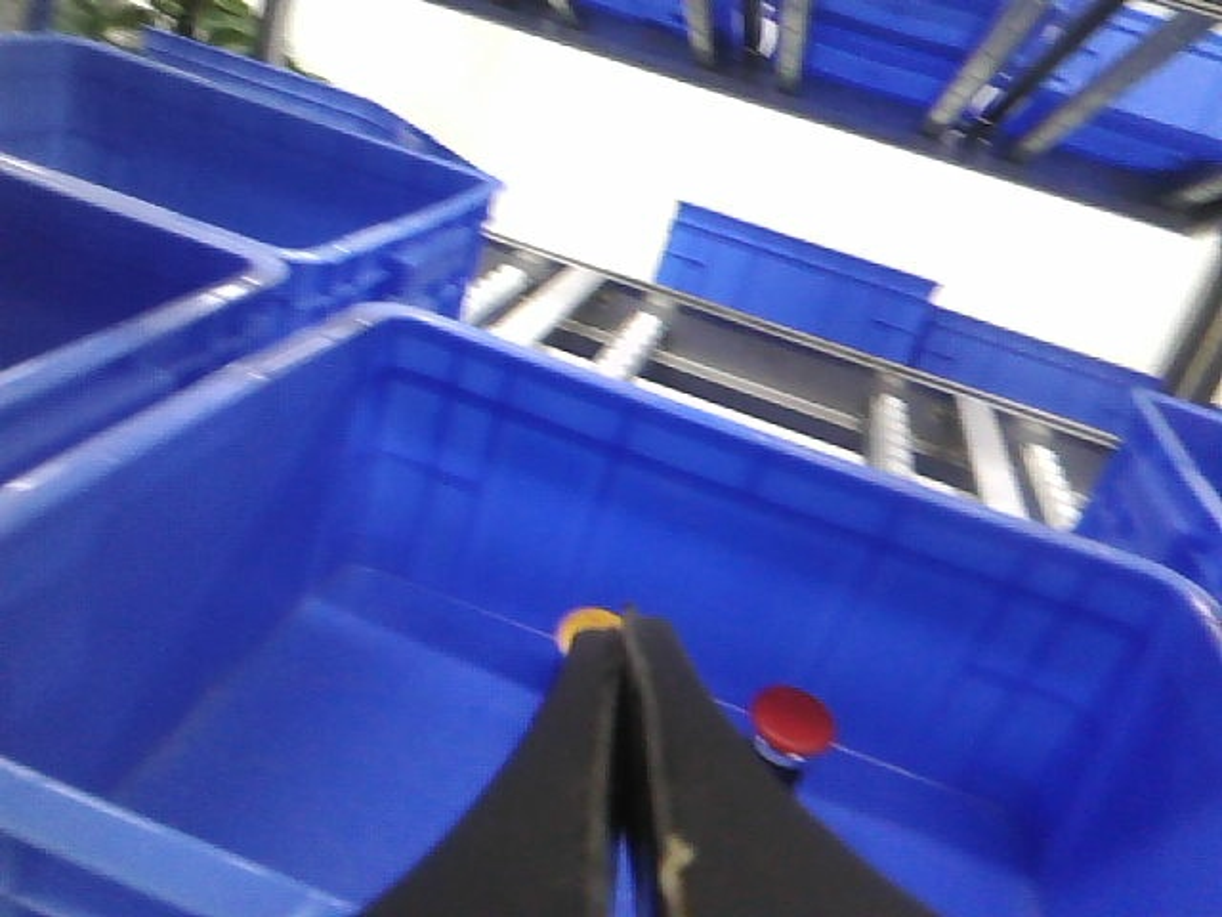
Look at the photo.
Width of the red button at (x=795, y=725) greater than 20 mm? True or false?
True.
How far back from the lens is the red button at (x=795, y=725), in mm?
415 mm.
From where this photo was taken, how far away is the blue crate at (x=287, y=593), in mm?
476 mm.
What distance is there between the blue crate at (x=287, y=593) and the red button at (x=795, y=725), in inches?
10.1 in.
